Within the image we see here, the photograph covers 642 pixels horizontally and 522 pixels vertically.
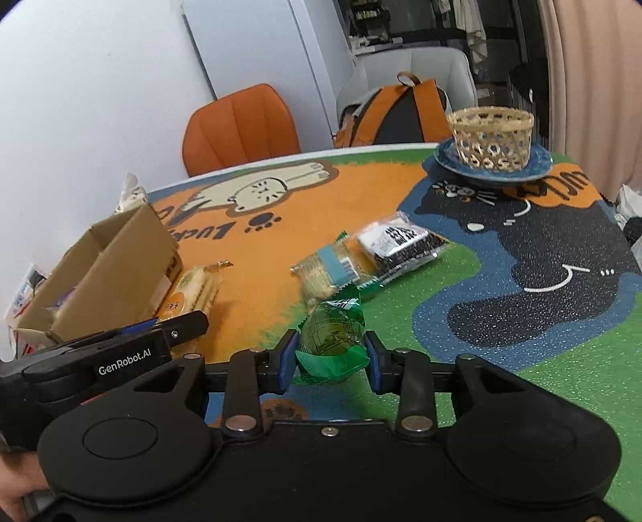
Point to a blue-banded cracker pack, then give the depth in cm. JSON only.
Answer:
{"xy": [332, 269], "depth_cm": 24.7}

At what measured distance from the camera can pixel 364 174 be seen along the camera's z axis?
1.404 feet

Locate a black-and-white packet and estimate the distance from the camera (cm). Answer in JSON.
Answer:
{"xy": [397, 241], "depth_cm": 24.0}

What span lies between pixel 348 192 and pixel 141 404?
37.5cm

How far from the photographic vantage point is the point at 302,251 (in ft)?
1.061

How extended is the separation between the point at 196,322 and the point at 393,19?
331.0 centimetres

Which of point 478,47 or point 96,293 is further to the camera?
point 478,47

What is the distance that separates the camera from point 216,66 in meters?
1.014

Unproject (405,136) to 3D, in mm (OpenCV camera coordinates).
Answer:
(190, -322, 689)

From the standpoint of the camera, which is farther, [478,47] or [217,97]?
[478,47]

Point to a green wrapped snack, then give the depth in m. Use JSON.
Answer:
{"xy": [332, 341], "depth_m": 0.129}

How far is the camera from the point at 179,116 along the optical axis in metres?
1.007

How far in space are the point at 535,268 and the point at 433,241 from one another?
98 mm

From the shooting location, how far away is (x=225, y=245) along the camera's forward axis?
0.381 metres

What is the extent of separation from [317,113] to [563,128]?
3.932 feet

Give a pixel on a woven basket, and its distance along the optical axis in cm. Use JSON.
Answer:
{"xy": [491, 137], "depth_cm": 27.5}

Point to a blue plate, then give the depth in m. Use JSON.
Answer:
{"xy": [445, 157], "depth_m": 0.347}

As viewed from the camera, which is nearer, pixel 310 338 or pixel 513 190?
pixel 310 338

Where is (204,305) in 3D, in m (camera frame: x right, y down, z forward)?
(-0.099, 0.032, 0.221)

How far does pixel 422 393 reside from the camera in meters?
0.071

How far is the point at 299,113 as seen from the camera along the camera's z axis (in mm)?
1096

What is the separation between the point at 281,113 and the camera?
999mm
